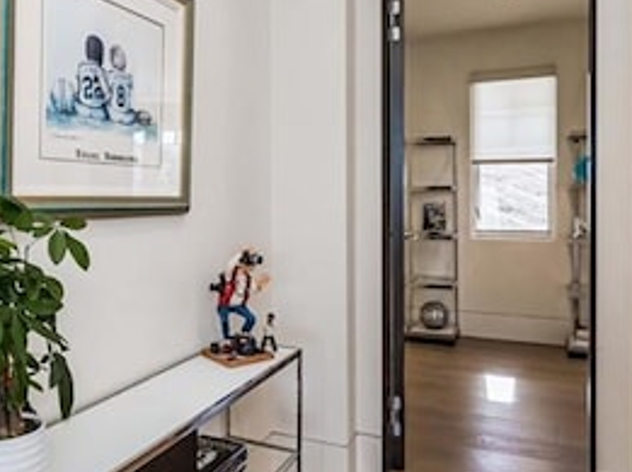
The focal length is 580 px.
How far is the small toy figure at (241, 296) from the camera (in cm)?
201.0
